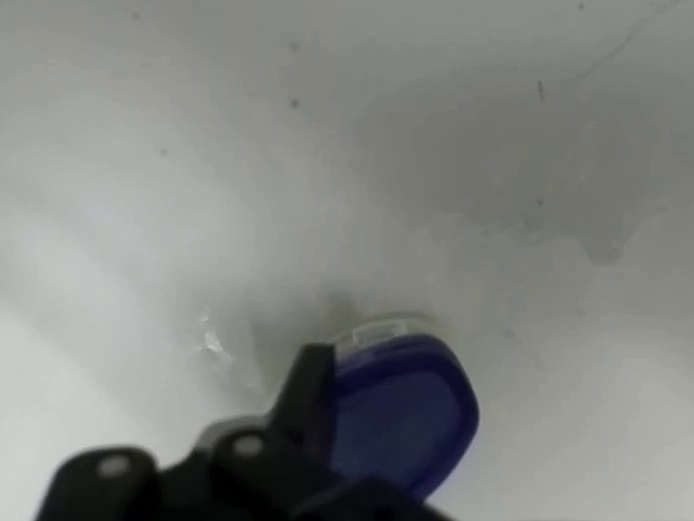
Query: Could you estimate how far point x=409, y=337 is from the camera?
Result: The camera sees point x=409, y=337 at a depth of 202 millimeters.
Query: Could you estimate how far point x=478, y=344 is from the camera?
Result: The camera sees point x=478, y=344 at a depth of 214 millimeters.
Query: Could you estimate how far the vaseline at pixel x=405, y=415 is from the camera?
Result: The camera sees the vaseline at pixel x=405, y=415 at a depth of 197 millimeters.
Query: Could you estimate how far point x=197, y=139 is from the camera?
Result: The camera sees point x=197, y=139 at a depth of 186 millimeters.
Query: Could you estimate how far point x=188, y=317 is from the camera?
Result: The camera sees point x=188, y=317 at a depth of 201 millimeters.
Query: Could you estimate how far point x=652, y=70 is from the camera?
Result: The camera sees point x=652, y=70 at a depth of 186 millimeters.
